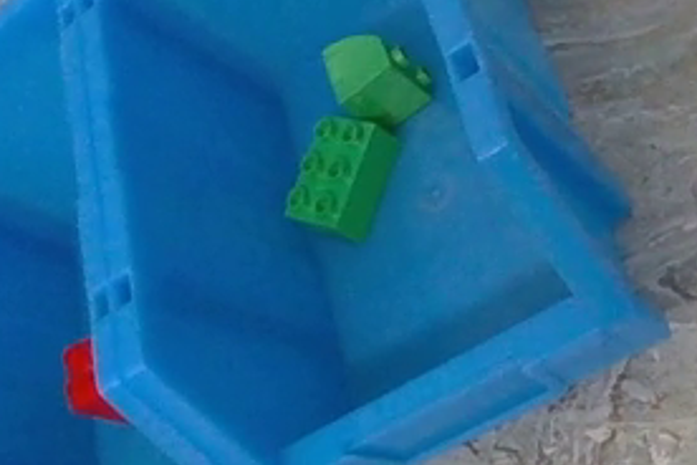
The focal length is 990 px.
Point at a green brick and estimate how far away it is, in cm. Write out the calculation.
Pixel: (349, 160)
Edges: (324, 227), (362, 123)
Span in pixels = sqrt((362 - 324)^2 + (227 - 123)^2) = 111 px
Real span: about 4.6 cm
Distance = focal length * real span / span in pixels = 990 * 4.6 / 111 = 41.0 cm
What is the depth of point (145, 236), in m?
0.343
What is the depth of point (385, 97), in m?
0.414
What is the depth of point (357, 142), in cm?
41.2
